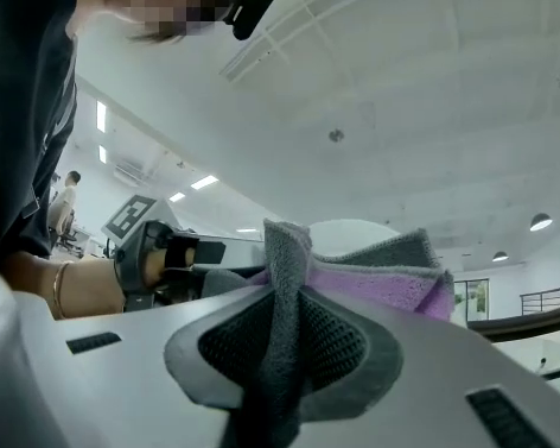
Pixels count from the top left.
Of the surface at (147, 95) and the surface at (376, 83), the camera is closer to the surface at (147, 95).
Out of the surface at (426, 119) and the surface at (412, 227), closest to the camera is the surface at (426, 119).
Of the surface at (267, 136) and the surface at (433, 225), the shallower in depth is the surface at (267, 136).
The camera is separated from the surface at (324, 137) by 2.93 meters.
